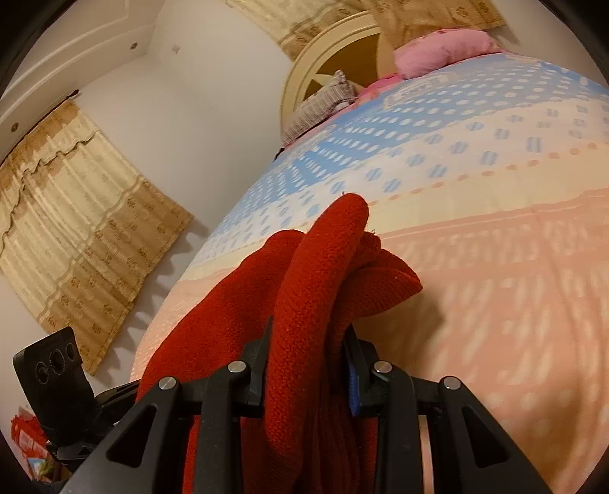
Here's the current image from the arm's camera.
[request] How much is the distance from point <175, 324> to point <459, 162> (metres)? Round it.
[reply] About 0.67 metres apart.
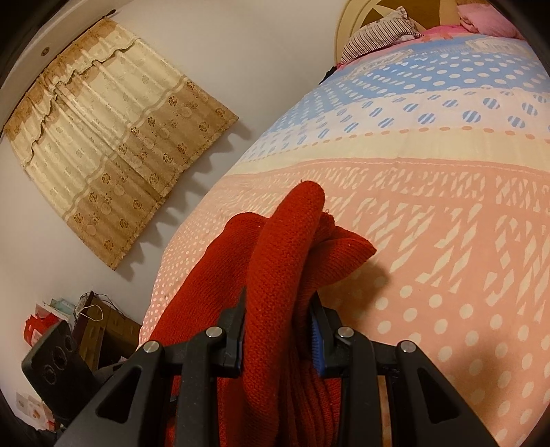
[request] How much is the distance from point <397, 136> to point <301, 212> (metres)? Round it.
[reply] About 0.23 metres apart.
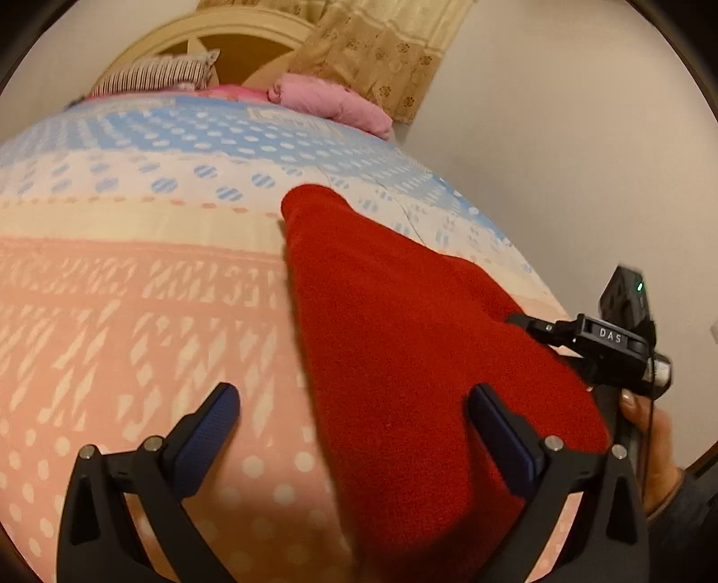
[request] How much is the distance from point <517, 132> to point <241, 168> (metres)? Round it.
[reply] About 1.66 metres apart.
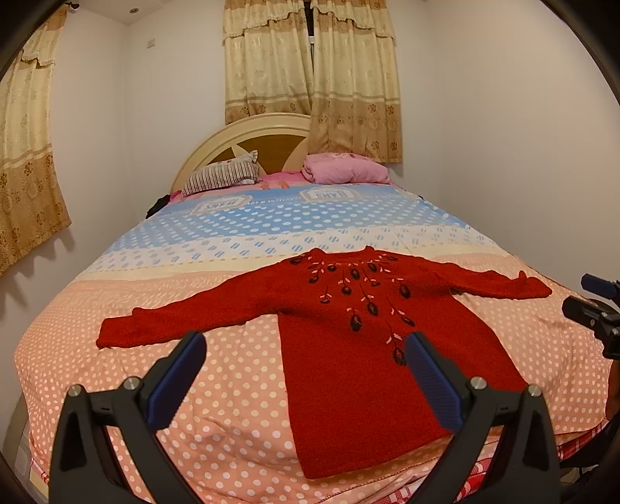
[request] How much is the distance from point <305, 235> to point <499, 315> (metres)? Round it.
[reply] About 0.56 metres apart.
